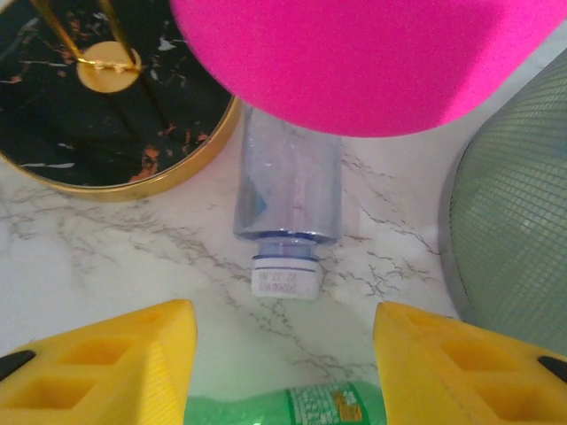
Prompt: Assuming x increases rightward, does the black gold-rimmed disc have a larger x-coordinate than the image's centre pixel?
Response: no

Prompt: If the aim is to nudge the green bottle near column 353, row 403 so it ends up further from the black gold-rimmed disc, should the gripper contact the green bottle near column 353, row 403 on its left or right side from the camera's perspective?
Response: left

